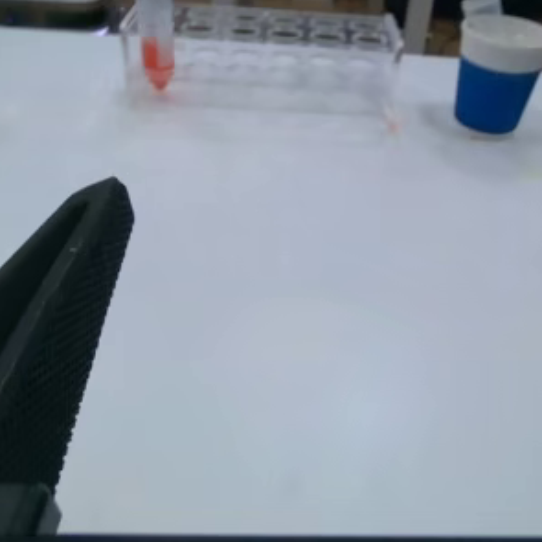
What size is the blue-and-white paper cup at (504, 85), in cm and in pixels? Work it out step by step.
Physical size ≈ 10.6 cm
Edge pixels: (501, 134), (510, 16)
Size in pixels = sqrt((510 - 501)^2 + (134 - 16)^2) = 118 px
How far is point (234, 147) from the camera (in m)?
0.495
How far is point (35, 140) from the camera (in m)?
0.481
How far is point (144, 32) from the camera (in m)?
0.503
